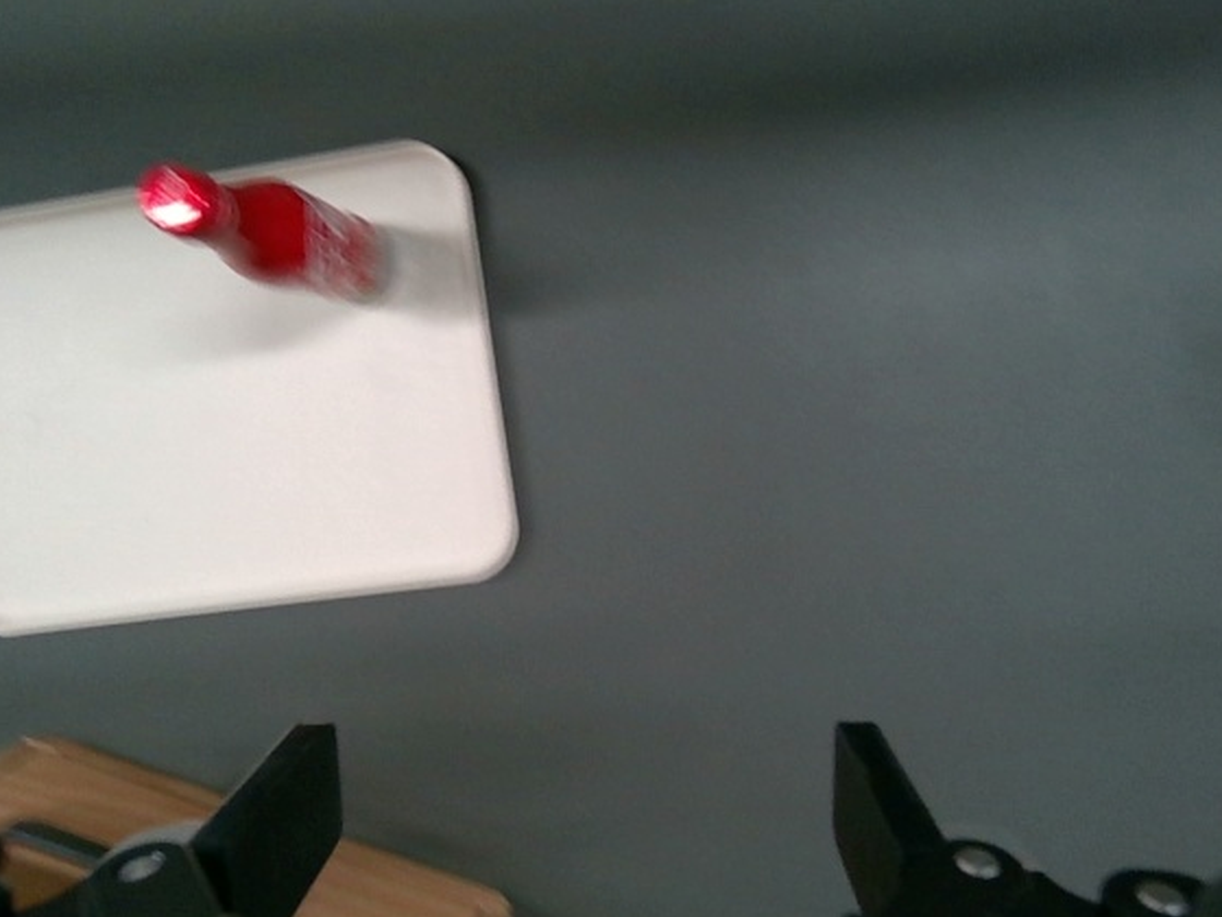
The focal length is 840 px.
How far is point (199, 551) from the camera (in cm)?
53.7
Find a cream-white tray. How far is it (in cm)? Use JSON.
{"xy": [186, 453], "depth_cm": 53.3}
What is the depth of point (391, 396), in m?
0.523
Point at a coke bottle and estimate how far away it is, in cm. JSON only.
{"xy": [260, 228], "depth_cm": 38.4}
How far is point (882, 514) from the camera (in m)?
0.508
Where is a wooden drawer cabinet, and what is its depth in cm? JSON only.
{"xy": [393, 907], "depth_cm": 50.1}
